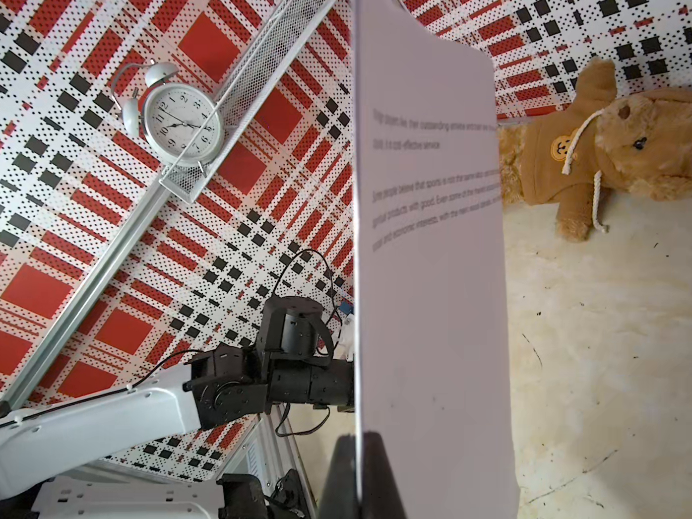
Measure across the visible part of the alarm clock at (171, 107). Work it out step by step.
True size ≈ 9.9 cm
Edge pixels: (145, 138), (191, 85)
Apparent size = √((191 - 145)² + (138 - 85)²) = 70 px
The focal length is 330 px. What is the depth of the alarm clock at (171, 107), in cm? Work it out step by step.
Distance from the camera = focal length × true size / apparent size = 330 × 9.9 / 70 = 46.7 cm
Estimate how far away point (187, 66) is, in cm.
55.6
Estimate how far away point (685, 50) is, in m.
0.416
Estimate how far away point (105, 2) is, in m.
0.494
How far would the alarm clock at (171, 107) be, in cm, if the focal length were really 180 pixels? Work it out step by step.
Distance from the camera = focal length × true size / apparent size = 180 × 9.9 / 70 = 25.5 cm
